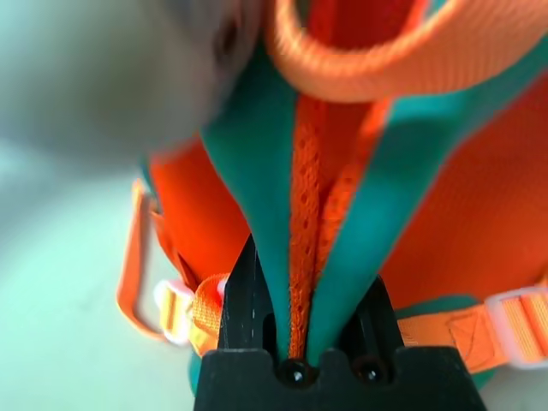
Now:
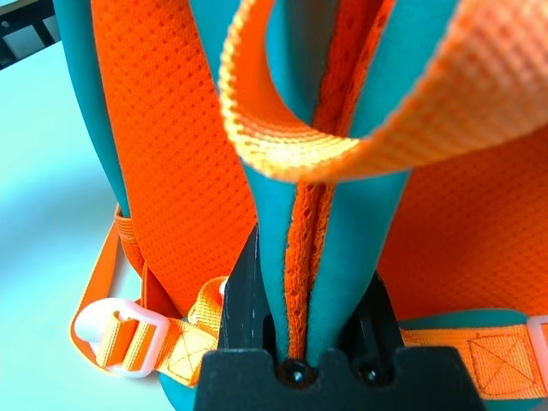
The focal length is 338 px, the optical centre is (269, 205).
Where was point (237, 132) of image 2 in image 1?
moved
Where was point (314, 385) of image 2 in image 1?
on the gripper
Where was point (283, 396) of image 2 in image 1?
on the gripper
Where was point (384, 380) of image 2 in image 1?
on the gripper
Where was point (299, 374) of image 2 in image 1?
on the gripper
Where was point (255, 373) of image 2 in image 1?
on the gripper
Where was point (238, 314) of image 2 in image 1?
on the gripper
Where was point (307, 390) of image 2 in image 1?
on the gripper
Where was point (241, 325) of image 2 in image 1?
on the gripper
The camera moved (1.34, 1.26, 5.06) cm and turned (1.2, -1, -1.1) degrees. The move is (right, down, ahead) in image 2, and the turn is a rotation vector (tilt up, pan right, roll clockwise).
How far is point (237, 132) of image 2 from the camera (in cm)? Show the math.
In image 1: it moved, so can't triangulate
Estimated depth ≈ 4.9 cm
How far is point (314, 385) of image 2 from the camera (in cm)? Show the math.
In image 1: it moves with the camera, so can't triangulate
Estimated depth ≈ 6.0 cm
